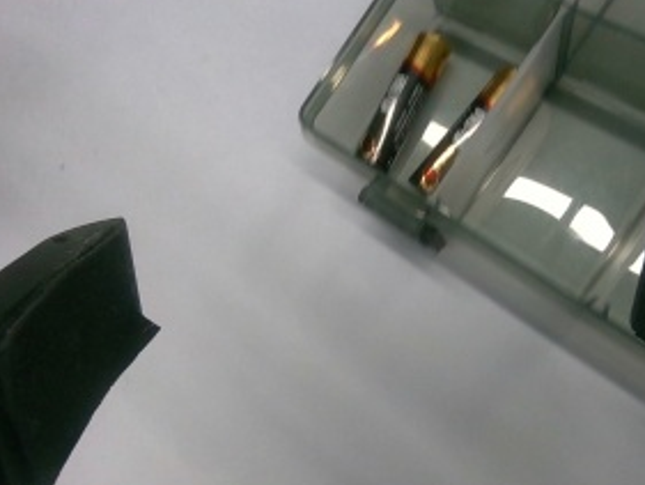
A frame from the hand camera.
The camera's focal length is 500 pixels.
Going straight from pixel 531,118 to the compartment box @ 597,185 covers 3.1 cm.
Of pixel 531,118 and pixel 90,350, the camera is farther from pixel 531,118.
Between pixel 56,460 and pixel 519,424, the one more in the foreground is pixel 56,460.
